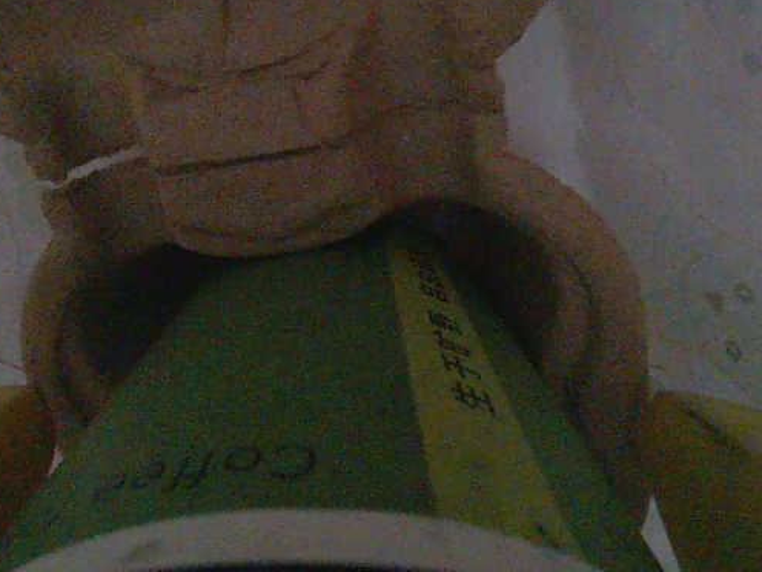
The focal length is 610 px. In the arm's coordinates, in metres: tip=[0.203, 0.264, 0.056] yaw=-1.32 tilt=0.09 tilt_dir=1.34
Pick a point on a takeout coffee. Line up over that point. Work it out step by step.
Takeout coffee: pixel (315, 448)
Going straight down, the gripper lands at: (366, 267)
Gap right in the image: about -0.002 m
Gap up in the image: about 0.025 m, after correcting for the viewing angle (in raw pixels, the point is below the landing spot)
Image right, in the arm's axes = (cos(yaw), sin(yaw)) = (cos(-1.32), sin(-1.32)) = (0.248, -0.969)
Image up, in the arm's axes = (-sin(yaw), cos(yaw)) = (0.969, 0.248)
Move = gap right * image right + gap up * image up = -0.002 * (0.248, -0.969) + 0.025 * (0.969, 0.248) = (0.024, 0.008) m
New position = tip + move = (0.203, 0.264) + (0.024, 0.008) = (0.227, 0.272) m
Distance to move = sqrt(0.024^2 + 0.008^2) = 0.025 m
Lined up before the move (within 0.02 m)? 0.025 >= 0.02, so no
